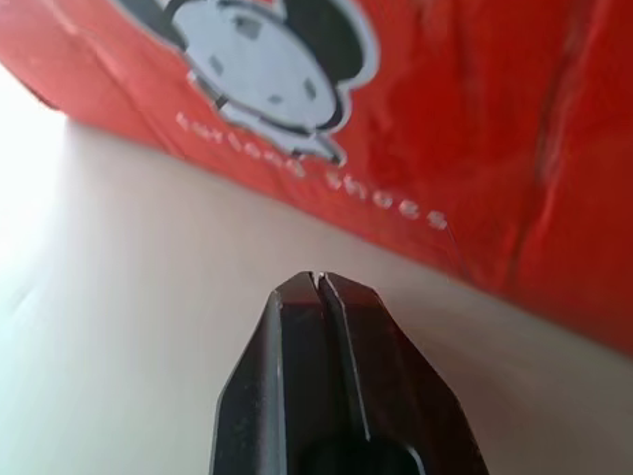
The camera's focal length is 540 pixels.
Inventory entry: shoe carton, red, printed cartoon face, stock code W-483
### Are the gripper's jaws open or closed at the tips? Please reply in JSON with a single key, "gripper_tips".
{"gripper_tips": "closed"}

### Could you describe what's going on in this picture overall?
A dark gripper reaches in from the bottom of the view, over a plain pale surface. Beyond it is a glossy red item with creases, printed with a black-and-white cartoon animal face and some white lettering. Bright light washes out the left side of the image.

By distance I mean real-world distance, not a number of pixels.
### how far between pixel (514,147) and pixel (495,237)
No need to be exact.
2 cm

### The point at (449,101) is less than 20 cm from camera, true? Write 1 for yes and 0 for no.
1

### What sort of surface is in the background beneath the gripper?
A plain, pale, smooth surface.

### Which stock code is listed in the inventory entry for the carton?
The listed stock code is W-483.

